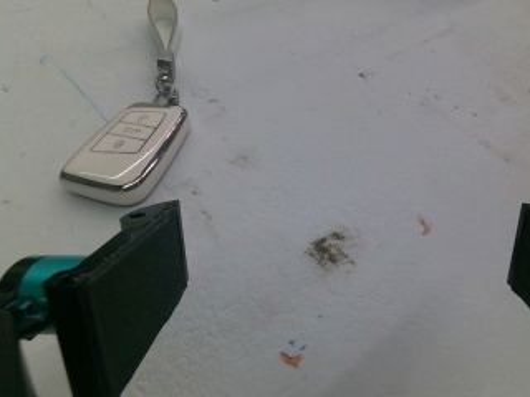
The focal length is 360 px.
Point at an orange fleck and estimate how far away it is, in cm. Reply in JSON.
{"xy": [292, 361], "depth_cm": 14.4}
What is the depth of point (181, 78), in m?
0.24
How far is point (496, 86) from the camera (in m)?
0.30
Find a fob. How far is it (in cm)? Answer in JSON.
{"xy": [113, 172], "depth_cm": 16.8}
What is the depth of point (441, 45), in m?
0.33
